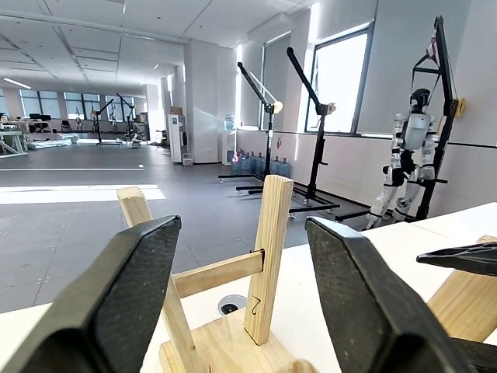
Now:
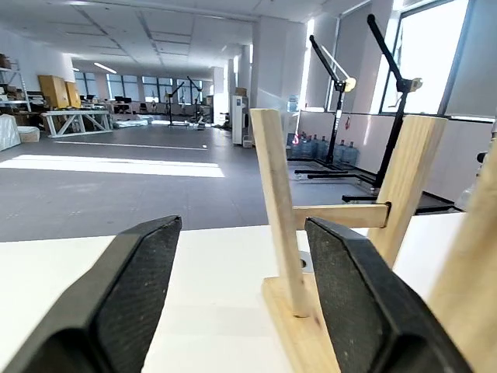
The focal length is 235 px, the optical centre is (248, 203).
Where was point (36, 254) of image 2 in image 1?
out of view
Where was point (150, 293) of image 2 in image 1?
on the gripper
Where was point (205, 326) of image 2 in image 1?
out of view
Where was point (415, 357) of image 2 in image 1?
on the gripper
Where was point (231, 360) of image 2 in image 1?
out of view
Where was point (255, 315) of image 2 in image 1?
out of view
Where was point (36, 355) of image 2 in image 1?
on the gripper
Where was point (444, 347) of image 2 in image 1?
on the gripper
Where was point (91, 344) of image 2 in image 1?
on the gripper
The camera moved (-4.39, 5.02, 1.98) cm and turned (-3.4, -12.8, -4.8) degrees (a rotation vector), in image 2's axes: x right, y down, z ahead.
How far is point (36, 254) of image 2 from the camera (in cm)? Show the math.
Same point in image 1: out of view, so can't triangulate
Depth by eye ≈ 36.5 cm
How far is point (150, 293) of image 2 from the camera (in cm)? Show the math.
Same point in image 1: it moves with the camera, so can't triangulate
Depth by eye ≈ 7.5 cm
